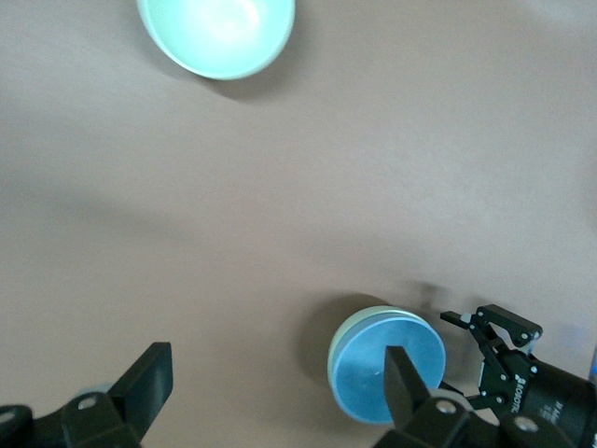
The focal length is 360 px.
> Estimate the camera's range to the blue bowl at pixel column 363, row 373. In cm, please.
~44 cm
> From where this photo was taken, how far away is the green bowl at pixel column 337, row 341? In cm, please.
~41 cm
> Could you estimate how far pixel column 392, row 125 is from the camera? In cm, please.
~42 cm
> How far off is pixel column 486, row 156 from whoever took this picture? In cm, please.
~44 cm
